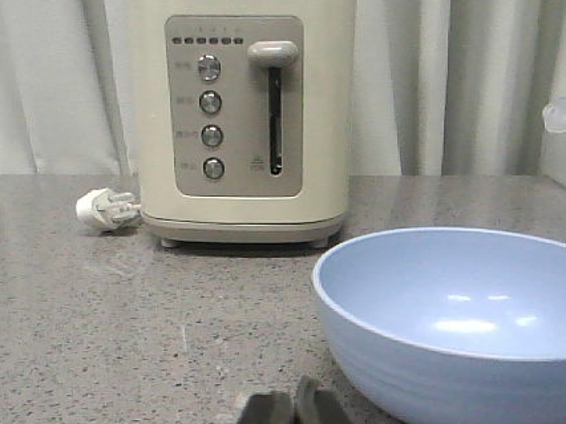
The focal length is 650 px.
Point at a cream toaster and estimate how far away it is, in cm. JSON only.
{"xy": [239, 113], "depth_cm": 40.8}
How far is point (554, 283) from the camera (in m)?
0.309
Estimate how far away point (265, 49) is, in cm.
37.3
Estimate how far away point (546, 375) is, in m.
0.209
